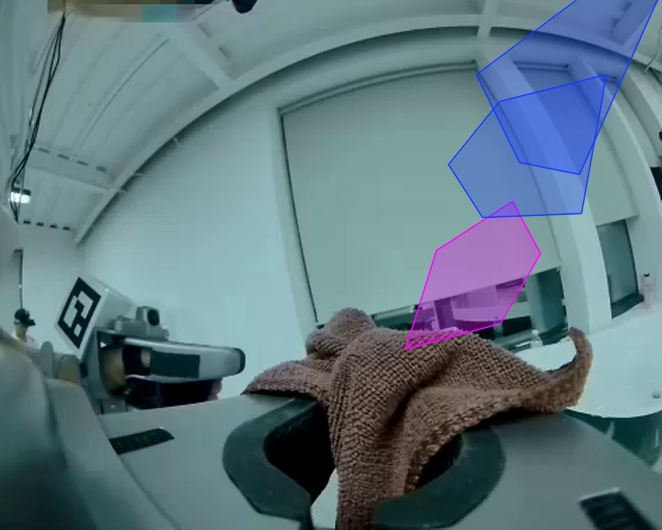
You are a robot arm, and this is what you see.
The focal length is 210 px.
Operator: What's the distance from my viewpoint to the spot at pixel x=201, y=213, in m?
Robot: 1.43 m
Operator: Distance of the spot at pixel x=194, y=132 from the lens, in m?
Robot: 1.56 m
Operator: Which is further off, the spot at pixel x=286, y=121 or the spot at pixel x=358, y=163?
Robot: The spot at pixel x=286, y=121
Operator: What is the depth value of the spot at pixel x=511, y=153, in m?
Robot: 0.93 m
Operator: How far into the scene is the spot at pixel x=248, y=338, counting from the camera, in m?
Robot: 1.22 m
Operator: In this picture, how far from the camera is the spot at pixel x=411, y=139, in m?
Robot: 1.15 m
